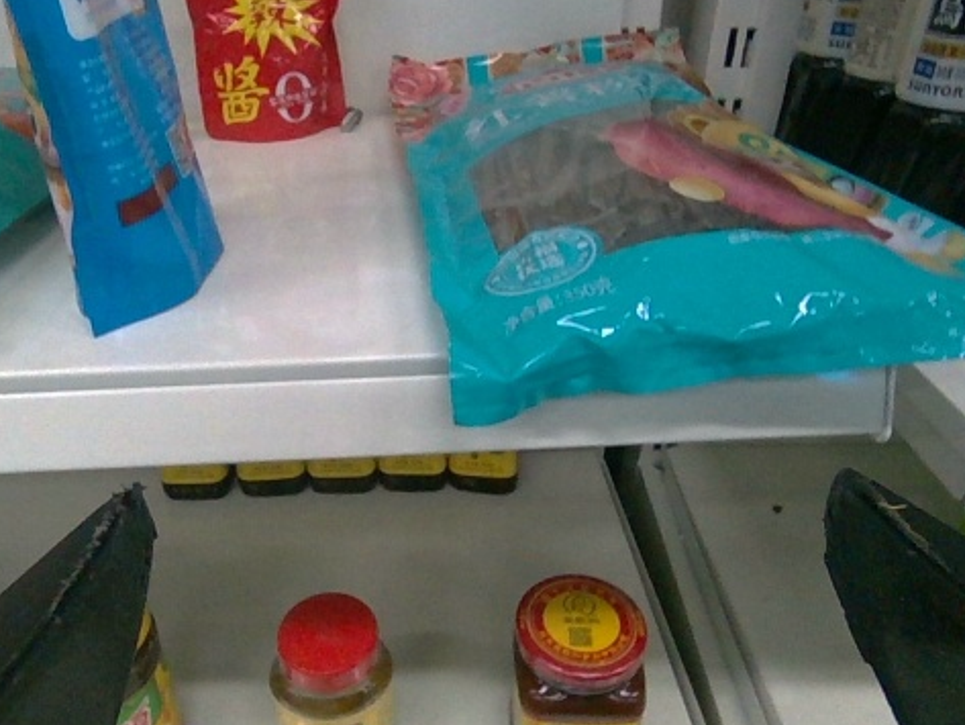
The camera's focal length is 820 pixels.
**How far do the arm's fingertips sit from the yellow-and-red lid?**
~14.0 in

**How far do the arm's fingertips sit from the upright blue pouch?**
~9.3 in

